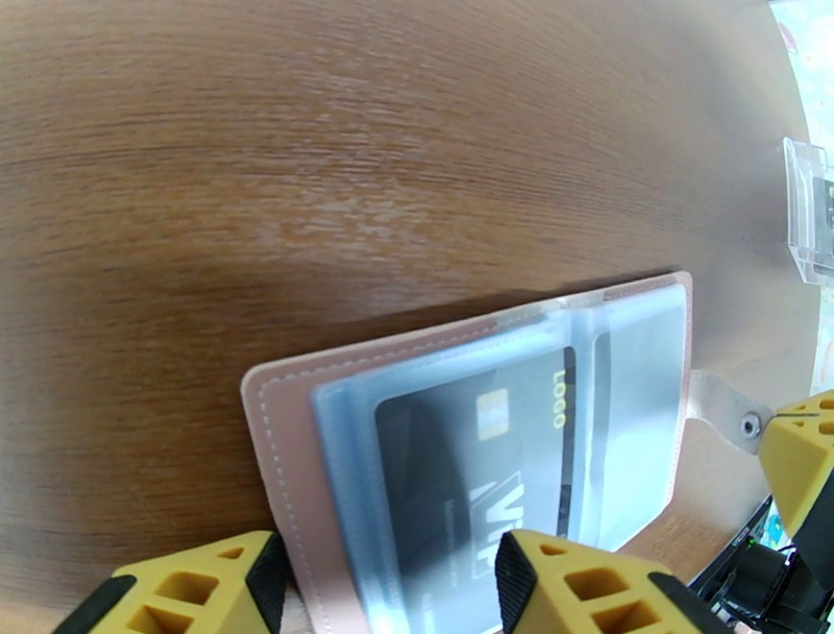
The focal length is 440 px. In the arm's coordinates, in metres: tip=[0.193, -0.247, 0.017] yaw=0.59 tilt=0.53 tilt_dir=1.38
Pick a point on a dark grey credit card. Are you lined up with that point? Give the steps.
Dark grey credit card: at (469, 459)
Going straight down, the gripper lands at: (395, 532)
Offset right in the image ≈ 0.019 m
Offset up in the image ≈ 0.016 m
Image right, in the arm's axes = (cos(yaw), sin(yaw)) = (cos(0.59), sin(0.59)) = (0.831, 0.556)
Image up, in the arm's axes = (-sin(yaw), cos(yaw)) = (-0.556, 0.831)
Move = offset right × image right + offset up × image up = 0.019 × (0.831, 0.556) + 0.016 × (-0.556, 0.831) = (0.007, 0.024) m
Goal = tip + move = (0.193, -0.247) + (0.007, 0.024) = (0.200, -0.223) m
Length of the move = √(0.007² + 0.024²) = 0.025 m
Lined up (within 0.02 m)? 0.025 ≥ 0.02, so no
